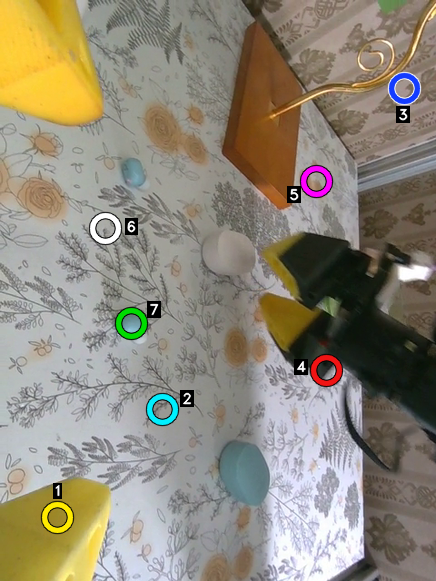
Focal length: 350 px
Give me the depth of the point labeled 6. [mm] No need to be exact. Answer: 263 millimetres
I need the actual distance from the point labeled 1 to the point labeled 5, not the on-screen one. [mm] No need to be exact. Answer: 572 millimetres
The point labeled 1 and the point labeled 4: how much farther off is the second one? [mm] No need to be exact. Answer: 234 millimetres
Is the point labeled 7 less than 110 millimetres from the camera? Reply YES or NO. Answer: NO
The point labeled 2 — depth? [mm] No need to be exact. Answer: 282 millimetres
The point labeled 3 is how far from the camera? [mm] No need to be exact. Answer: 575 millimetres
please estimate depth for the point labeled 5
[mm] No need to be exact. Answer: 565 millimetres
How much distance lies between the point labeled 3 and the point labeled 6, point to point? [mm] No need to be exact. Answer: 579 millimetres
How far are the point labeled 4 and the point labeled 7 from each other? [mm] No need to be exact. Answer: 174 millimetres
